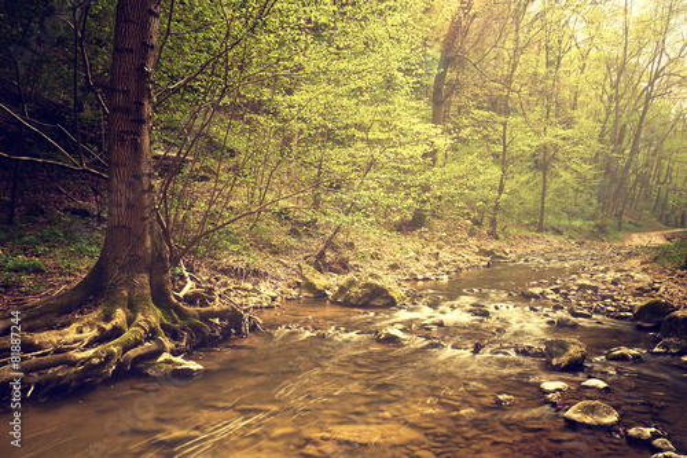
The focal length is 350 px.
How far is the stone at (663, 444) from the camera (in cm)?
351.6
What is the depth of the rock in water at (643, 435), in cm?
368.6
